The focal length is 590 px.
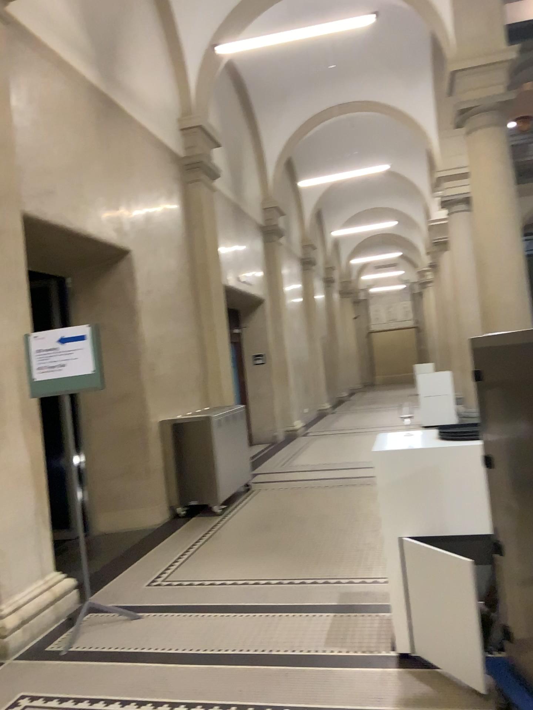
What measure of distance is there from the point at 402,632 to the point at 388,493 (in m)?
0.68

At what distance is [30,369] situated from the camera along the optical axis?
373 centimetres

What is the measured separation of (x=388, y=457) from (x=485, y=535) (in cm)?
54

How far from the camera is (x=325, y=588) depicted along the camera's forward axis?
3.73m

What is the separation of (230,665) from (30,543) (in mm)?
1555

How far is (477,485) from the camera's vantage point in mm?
2701

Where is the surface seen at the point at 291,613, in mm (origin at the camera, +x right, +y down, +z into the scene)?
(138, 1501, 3416)

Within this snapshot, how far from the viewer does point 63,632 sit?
342cm

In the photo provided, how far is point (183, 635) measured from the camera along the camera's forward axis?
10.8 ft

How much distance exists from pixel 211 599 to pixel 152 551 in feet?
4.03

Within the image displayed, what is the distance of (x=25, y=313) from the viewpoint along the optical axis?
3.86 meters

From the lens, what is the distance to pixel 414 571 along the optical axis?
2.72 m

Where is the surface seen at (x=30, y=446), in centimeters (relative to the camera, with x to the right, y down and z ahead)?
(-150, 59, 375)

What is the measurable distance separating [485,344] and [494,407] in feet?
0.76

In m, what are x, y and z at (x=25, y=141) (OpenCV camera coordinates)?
(-1.78, -1.55, 4.34)

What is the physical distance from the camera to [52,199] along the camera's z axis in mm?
4496

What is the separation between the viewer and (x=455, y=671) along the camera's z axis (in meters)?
2.55
